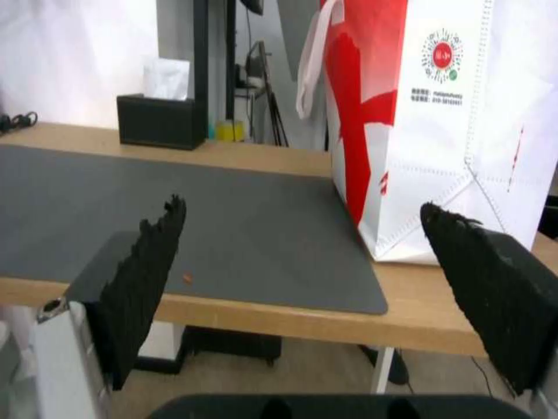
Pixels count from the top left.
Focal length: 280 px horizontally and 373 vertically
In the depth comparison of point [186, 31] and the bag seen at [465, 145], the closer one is the bag seen at [465, 145].
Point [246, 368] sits 51 in from the camera.
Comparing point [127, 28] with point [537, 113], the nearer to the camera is point [537, 113].
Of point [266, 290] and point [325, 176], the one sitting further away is point [325, 176].
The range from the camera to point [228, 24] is 53 in.
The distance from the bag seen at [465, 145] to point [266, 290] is 10 in.
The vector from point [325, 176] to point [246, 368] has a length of 36 in.
